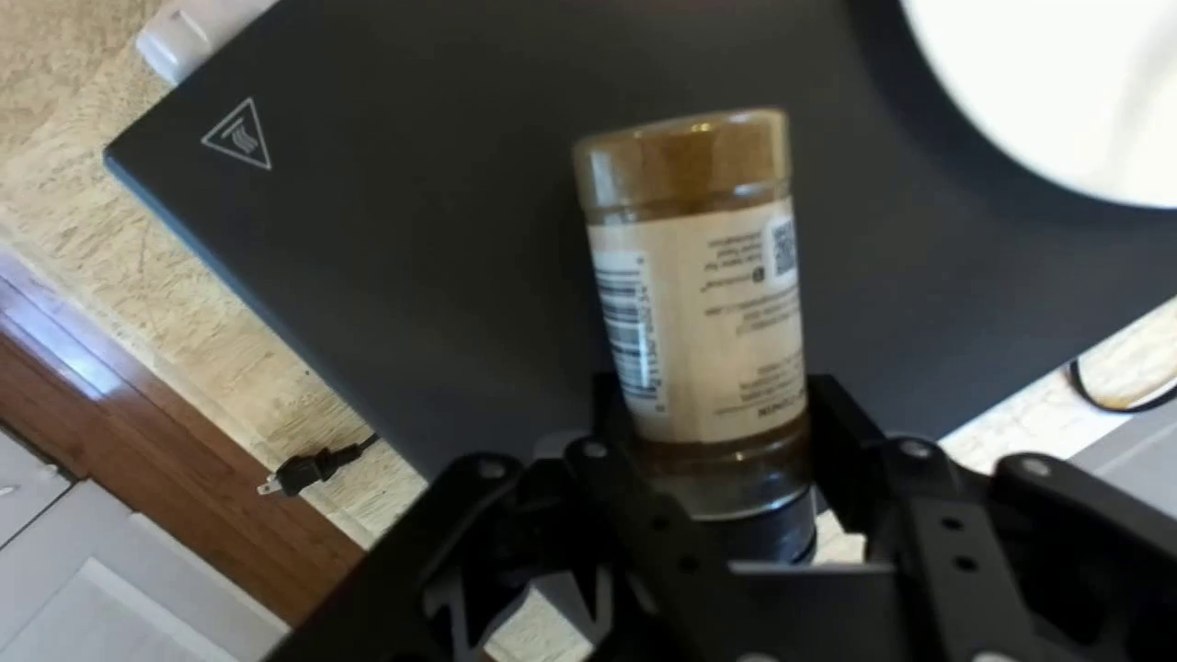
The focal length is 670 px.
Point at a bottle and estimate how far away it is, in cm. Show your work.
Position in the image: (680, 177)
Opposite edges: (679, 119), (706, 521)
Size in the image = sqrt((706 - 679)^2 + (521 - 119)^2) = 403 px
True size: about 8.1 cm
Depth = focal length * true size / size in the image = 670 * 8.1 / 403 = 13.5 cm
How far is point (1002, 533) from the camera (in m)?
0.12
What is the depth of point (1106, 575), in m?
0.10
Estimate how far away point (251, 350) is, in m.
0.39
